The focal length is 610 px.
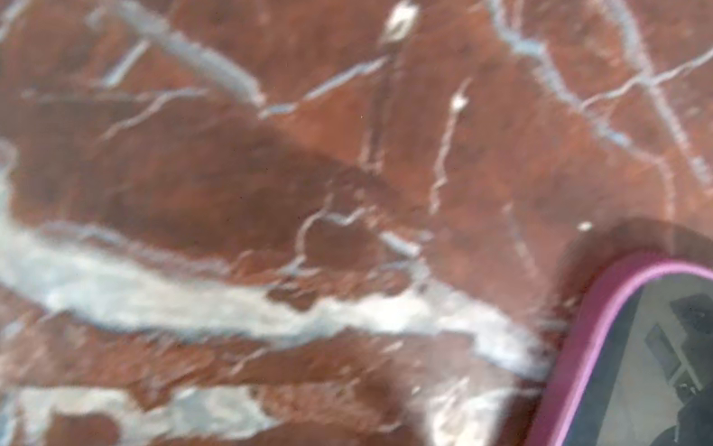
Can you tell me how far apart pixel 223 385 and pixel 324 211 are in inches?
1.09

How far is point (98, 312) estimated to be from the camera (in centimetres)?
8.3

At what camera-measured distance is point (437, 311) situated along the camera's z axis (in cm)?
9.1

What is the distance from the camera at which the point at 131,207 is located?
0.081m

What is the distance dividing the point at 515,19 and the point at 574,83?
0.041 ft

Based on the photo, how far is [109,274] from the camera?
0.270 feet

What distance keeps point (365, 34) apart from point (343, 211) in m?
0.023

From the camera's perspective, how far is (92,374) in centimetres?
8.5

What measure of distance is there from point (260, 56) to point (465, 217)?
0.035m

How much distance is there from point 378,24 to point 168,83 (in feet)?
0.092

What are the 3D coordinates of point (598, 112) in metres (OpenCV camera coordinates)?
(0.036, -0.015, 0.087)

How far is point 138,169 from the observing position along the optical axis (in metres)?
0.080

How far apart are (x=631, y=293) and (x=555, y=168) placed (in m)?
0.021

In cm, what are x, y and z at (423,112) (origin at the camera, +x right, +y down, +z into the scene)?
(0.9, -1.4, 8.4)

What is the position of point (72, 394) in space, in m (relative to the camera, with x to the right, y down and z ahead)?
(-0.039, 0.022, 0.085)

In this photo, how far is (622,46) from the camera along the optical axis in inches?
3.38

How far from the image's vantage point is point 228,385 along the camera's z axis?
8.8 centimetres

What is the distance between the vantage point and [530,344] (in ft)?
0.309
